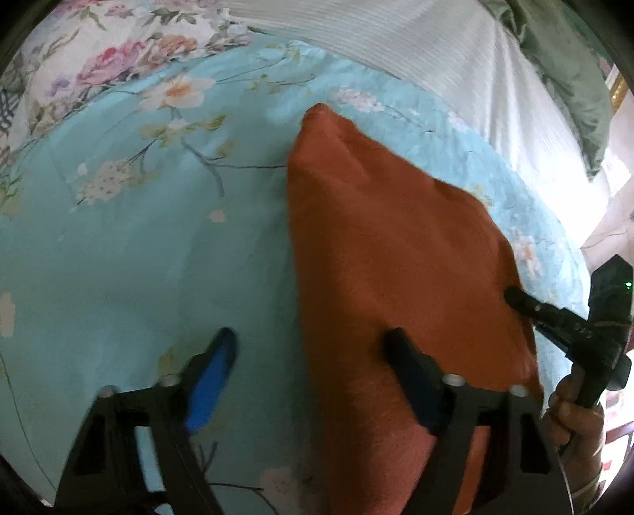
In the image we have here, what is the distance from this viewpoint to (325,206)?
0.147m

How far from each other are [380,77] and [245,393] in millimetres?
506

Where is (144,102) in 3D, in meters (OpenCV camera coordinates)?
(-0.191, -0.185, 0.182)

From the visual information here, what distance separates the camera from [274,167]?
191mm

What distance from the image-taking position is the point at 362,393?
0.328 ft

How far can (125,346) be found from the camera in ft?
0.323

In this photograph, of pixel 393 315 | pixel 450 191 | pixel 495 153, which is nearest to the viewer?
pixel 393 315

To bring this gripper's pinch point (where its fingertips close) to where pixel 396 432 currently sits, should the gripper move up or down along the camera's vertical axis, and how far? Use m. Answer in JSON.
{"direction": "down", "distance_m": 0.044}

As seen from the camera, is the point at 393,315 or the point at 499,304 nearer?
the point at 393,315

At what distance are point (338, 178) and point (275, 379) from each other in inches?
5.49

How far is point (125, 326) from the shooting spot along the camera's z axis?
0.103m

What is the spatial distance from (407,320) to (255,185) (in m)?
0.142

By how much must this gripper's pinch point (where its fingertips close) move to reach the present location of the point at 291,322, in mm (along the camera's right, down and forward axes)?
(-12, -2, 7)

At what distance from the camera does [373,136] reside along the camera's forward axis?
0.873 ft

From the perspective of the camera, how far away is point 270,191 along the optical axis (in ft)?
0.584

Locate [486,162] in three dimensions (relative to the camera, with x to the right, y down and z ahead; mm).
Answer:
(323, -191, 340)

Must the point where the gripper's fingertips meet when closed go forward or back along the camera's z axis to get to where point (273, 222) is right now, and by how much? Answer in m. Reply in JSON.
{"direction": "forward", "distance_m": 0.035}

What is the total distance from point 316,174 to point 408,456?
178mm

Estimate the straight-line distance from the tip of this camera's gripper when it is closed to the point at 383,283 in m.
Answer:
0.047

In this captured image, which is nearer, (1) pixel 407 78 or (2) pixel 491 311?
(2) pixel 491 311

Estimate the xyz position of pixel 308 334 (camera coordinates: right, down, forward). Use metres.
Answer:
(-0.002, 0.038, 0.129)

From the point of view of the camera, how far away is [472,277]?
0.535 feet

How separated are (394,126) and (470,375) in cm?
31.9

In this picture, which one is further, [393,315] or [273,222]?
[273,222]

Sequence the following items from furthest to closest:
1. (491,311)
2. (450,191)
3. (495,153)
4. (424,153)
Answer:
(495,153) → (424,153) → (450,191) → (491,311)

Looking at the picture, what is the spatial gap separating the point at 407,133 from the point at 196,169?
11.40 inches

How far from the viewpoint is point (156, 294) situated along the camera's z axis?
0.389 ft
